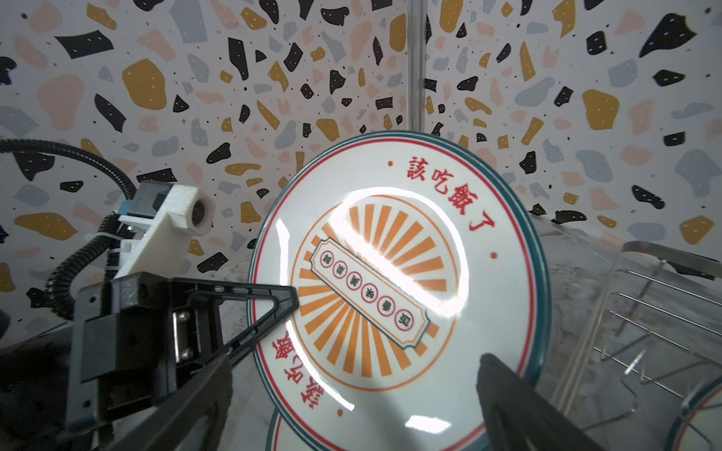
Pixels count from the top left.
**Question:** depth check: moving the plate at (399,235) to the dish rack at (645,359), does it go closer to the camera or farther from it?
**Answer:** farther

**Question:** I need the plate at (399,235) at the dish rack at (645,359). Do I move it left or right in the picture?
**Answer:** right

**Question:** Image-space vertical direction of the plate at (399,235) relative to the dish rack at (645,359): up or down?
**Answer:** up

